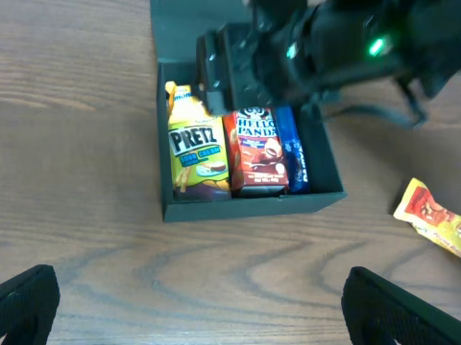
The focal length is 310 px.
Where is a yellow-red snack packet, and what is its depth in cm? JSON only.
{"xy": [459, 234], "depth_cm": 41.3}
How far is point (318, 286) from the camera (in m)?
0.38
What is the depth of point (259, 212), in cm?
38.0
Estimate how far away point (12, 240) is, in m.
0.35
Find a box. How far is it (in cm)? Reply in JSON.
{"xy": [181, 18], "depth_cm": 51.2}
